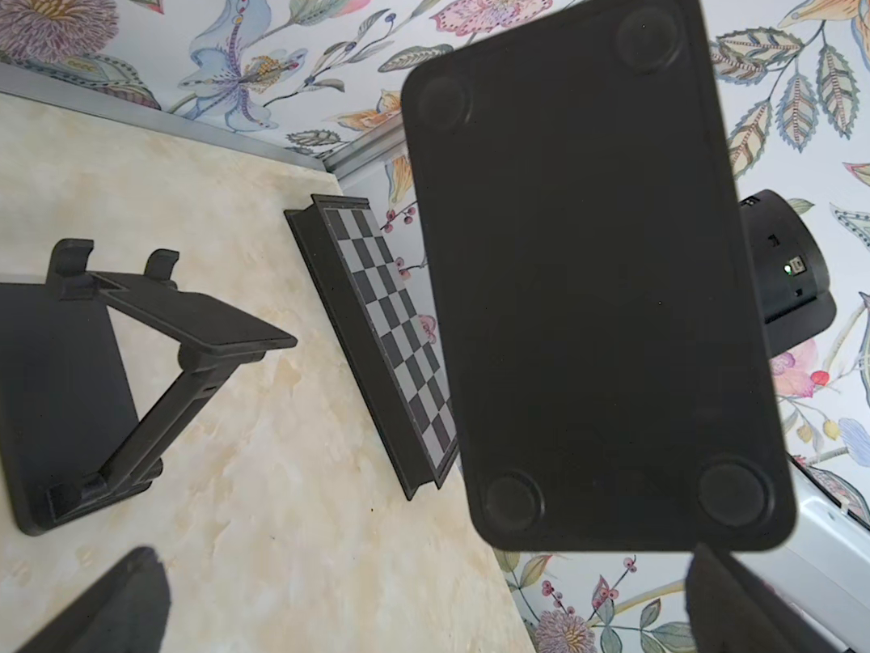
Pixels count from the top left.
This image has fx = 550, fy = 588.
left or right for the black stand at (78, 452)
Answer: My answer: left.
